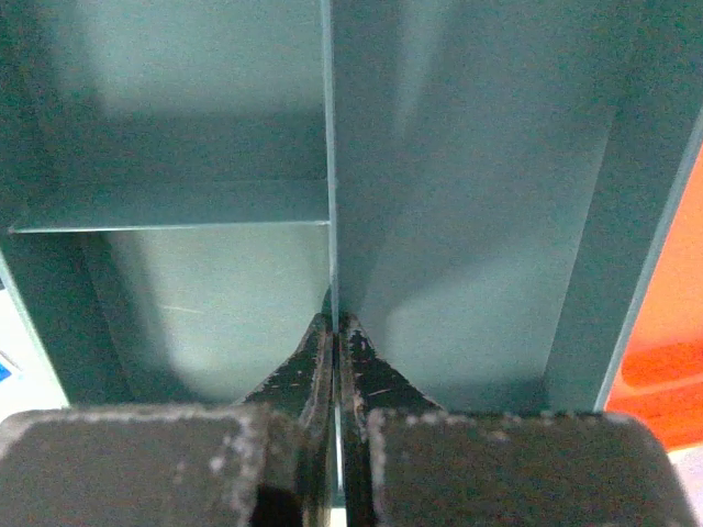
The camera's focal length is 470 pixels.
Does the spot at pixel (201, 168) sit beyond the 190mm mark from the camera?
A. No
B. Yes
A
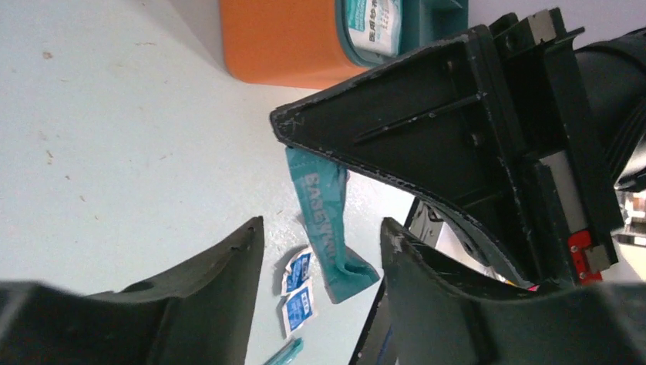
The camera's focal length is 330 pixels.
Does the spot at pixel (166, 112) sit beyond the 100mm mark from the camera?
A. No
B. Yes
B
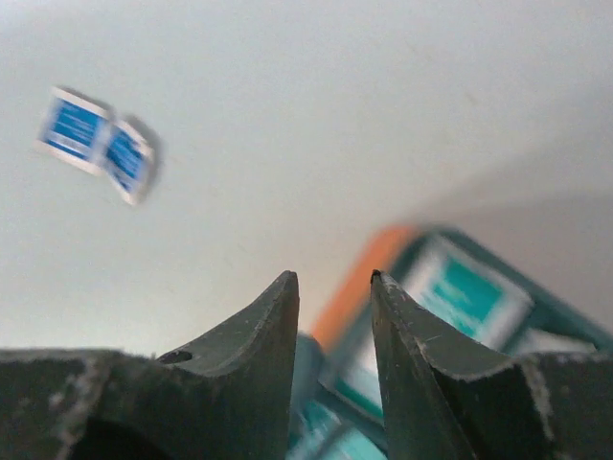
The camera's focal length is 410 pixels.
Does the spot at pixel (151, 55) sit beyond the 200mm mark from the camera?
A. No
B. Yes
B
